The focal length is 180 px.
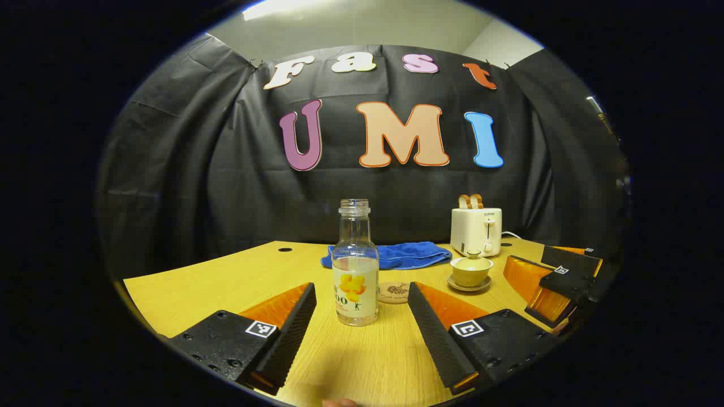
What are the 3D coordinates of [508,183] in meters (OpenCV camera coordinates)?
(0.593, -0.109, 0.544)

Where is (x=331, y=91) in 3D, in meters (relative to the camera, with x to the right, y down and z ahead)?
(-0.130, -0.576, 0.636)

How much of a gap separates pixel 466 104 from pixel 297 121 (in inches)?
29.48

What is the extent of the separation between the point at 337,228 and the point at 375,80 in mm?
760

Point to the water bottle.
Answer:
(355, 277)

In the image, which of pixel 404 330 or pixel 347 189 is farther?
pixel 347 189

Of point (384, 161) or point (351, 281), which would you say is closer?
point (351, 281)

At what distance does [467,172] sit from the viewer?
0.604 meters

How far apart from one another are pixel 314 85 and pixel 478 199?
2.851 ft

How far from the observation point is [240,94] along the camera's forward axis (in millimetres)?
666

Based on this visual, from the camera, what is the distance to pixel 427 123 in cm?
60.8

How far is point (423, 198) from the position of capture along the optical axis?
631mm

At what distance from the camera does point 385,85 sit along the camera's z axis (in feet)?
2.042

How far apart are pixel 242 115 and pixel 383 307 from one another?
3.476ft

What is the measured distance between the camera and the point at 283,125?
65.8 centimetres

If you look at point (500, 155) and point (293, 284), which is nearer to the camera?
point (293, 284)

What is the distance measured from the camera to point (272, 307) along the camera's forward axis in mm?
85

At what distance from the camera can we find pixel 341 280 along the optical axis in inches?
7.74
